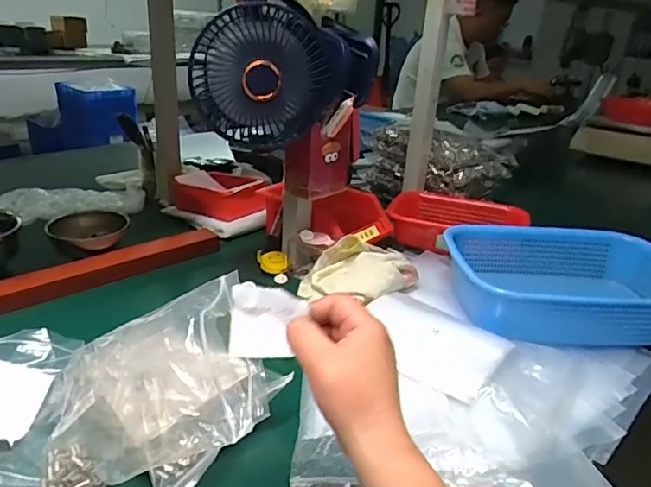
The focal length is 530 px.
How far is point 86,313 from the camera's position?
29.06 inches

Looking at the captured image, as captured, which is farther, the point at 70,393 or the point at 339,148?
the point at 339,148

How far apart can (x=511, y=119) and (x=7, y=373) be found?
212.4cm

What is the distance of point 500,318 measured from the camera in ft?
1.993

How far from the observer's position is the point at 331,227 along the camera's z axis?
2.476 feet

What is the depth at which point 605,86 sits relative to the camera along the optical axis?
7.122 ft

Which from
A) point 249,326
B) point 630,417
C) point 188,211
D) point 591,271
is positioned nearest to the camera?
point 249,326

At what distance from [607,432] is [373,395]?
0.281 m

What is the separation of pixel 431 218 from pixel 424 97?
0.711 ft

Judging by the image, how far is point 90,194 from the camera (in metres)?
0.892

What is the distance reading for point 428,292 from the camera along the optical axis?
726mm

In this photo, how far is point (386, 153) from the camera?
1.026 m

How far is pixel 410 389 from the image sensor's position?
51.5 centimetres

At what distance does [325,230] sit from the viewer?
755 mm

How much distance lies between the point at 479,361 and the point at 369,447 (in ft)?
0.792

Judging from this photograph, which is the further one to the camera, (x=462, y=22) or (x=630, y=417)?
(x=462, y=22)

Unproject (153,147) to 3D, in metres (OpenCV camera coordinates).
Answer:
(-0.307, -0.172, 0.935)

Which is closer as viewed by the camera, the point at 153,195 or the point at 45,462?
the point at 45,462

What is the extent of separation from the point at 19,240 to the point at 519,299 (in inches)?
25.44

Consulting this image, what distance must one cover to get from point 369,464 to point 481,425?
0.600 ft

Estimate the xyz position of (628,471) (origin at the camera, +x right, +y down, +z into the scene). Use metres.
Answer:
(0.682, 0.515, 1.191)

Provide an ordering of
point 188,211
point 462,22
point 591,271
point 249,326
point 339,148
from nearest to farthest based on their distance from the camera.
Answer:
point 249,326 → point 339,148 → point 591,271 → point 188,211 → point 462,22

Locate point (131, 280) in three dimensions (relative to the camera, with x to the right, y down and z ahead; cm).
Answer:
(-28.1, 5.3, 75.9)
